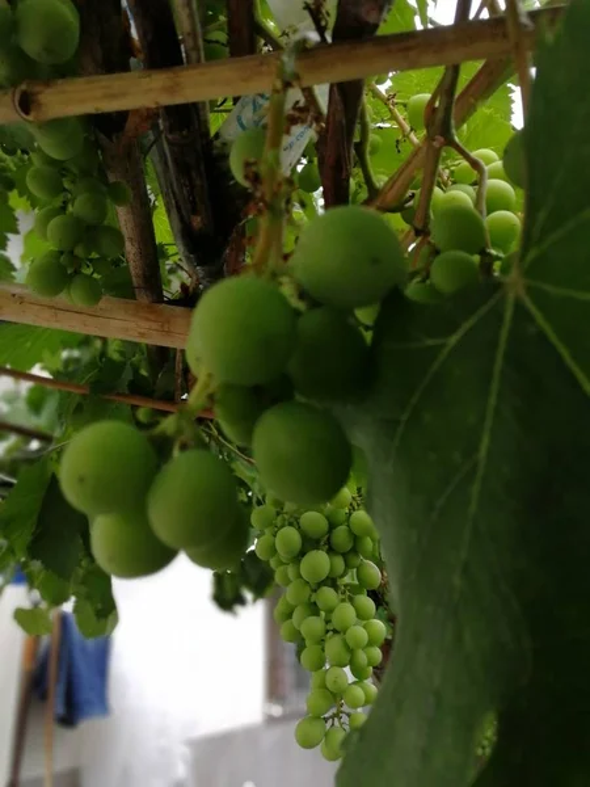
Q: depth of the grape cluster located at <327, 607>
Roughly is fine. Reply in plain English.
A: The grape cluster located at <327, 607> lies at roughly 803 millimeters from the camera.
